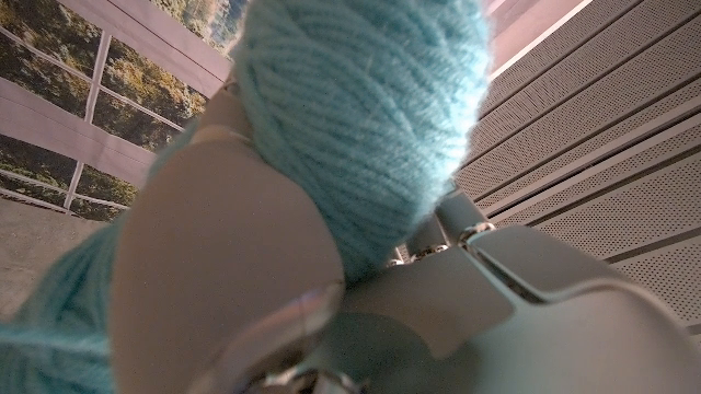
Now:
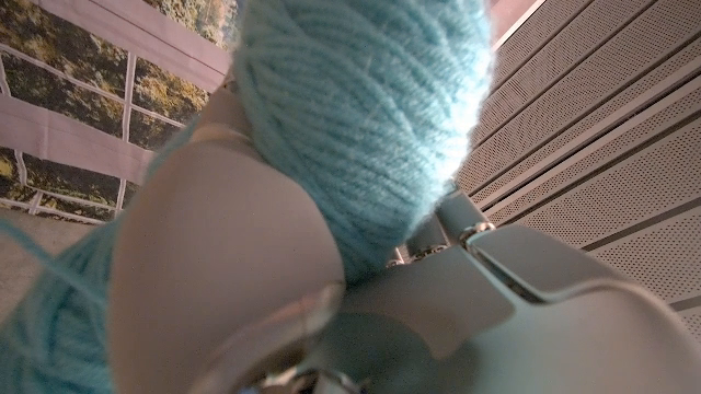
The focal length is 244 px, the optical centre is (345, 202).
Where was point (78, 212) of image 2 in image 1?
[20, 191]
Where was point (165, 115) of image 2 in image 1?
[138, 102]
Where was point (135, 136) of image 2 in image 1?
[100, 118]
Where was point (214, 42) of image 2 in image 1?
[200, 36]
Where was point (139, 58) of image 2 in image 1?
[115, 39]
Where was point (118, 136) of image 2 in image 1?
[80, 115]
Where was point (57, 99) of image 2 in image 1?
[11, 66]
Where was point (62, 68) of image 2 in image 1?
[22, 35]
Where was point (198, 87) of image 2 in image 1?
[178, 79]
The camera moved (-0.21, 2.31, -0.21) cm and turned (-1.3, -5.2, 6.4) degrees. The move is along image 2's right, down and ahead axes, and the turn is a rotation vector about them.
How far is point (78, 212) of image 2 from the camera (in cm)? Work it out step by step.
Match in image 1: (20, 191)
Lens distortion: small
Without the rotation = (20, 191) rotated by (1.3, 5.2, -6.4) degrees = (75, 218)
Parallax in y = 218 − 212 = 6 px, too small to triangulate
Depth ≈ 76.8 cm
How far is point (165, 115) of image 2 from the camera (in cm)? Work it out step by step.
Match in image 1: (138, 102)
Lens distortion: small, but non-square pixels can throw off triangulation
Depth ≈ 57.8 cm
